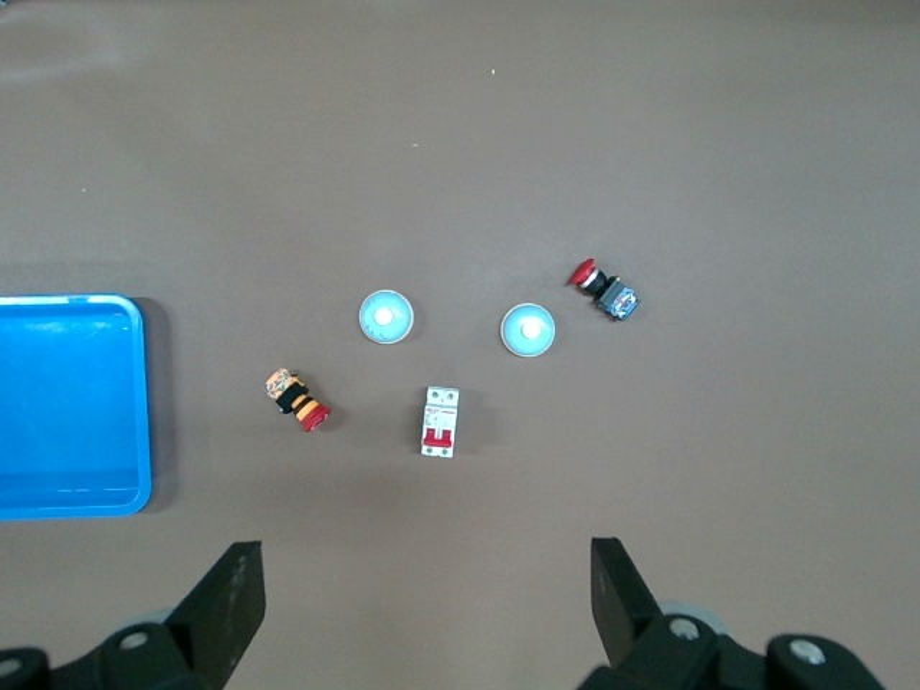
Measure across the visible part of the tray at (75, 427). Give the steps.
Real size ≈ 26.0 cm
Edges: (75, 295), (75, 516)
Apparent size = 516 − 295 = 221 px
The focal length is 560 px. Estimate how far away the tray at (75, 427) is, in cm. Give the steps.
Depth = focal length × real size ÷ apparent size = 560 × 26.0 ÷ 221 = 65.9 cm
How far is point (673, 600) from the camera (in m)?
0.680
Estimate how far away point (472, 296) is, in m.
0.670
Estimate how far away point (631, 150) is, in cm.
66.1
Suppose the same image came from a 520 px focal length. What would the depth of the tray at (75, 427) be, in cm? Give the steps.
Depth = focal length × real size ÷ apparent size = 520 × 26.0 ÷ 221 = 61.2 cm
